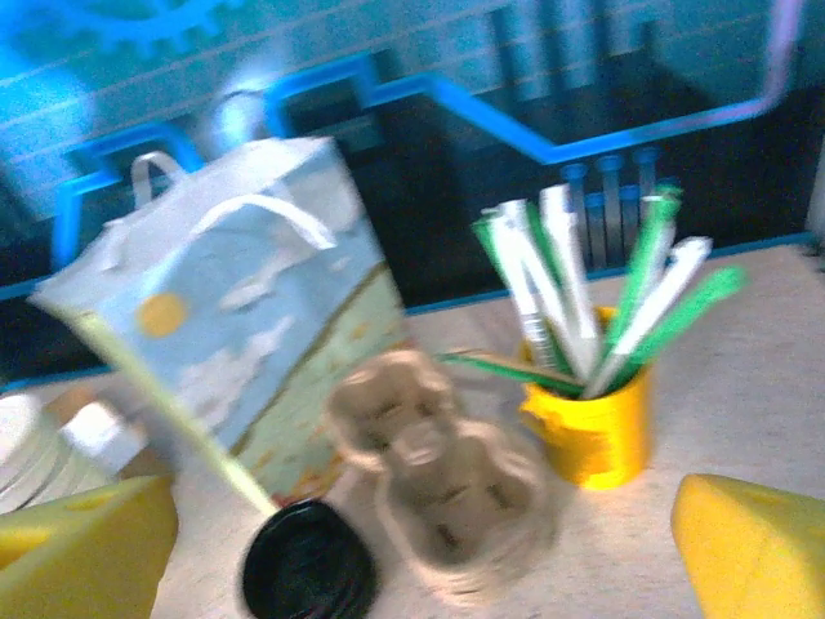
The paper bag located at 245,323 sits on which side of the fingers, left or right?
Left.
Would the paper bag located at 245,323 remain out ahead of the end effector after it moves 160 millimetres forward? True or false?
True.
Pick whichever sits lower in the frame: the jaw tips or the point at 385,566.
The point at 385,566.
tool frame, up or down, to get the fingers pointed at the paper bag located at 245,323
Down.
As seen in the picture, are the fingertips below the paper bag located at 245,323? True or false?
True.
